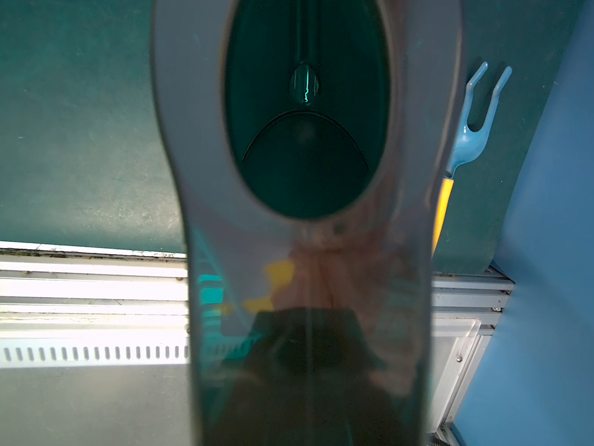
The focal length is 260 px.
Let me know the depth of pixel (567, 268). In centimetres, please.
Approx. 35.0 cm
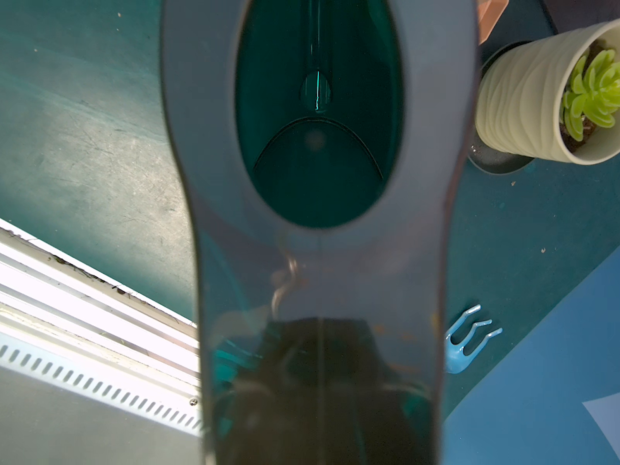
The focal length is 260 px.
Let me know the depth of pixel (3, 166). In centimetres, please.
Approx. 22.7 cm
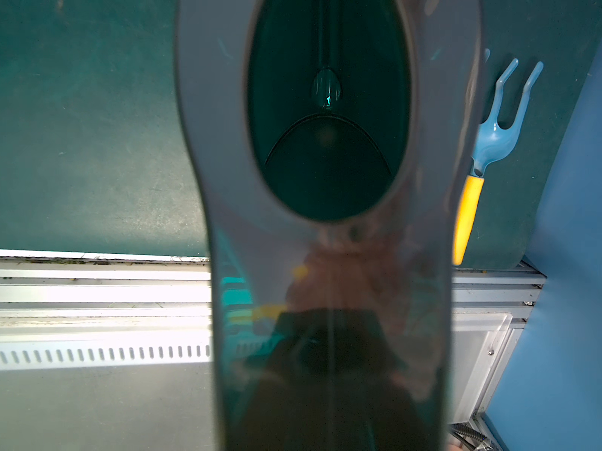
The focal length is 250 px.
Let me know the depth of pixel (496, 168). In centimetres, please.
Approx. 30.1 cm
